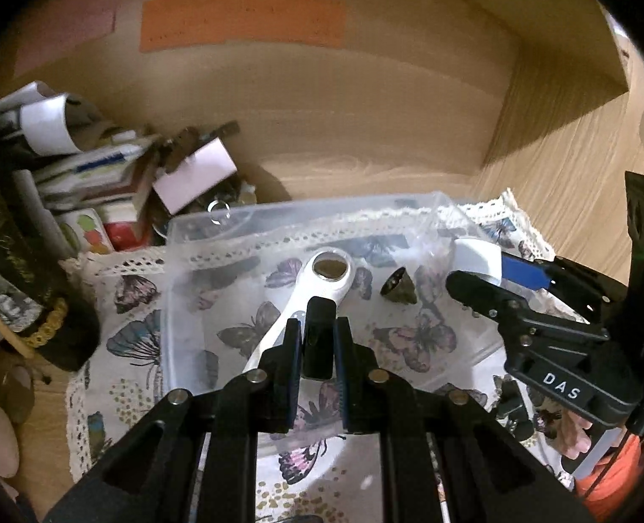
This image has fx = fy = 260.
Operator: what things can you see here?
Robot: there's a clear plastic tub, a white-handled tool, a small dark cone, a butterfly cloth, a pile of papers, a dark bottle and black robot grippers.
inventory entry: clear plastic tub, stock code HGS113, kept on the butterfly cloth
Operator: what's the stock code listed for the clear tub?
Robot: it's HGS113
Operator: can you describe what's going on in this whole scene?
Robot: a black gripper is reaching over a clear plastic tub that sits on a lace-edged cloth printed with butterflies. inside the tub there's a white-handled tool and a little dark cone. papers and other odds and ends are piled up on the left, and another black gripper marked 'ALOHA' comes in from the right.
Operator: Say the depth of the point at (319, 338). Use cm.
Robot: The depth is 11.8cm.
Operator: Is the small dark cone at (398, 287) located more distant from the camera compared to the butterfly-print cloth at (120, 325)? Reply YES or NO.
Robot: YES
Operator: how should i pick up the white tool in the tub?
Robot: grip it around its white handle and lift it straight up so it clears the sides of the tub.
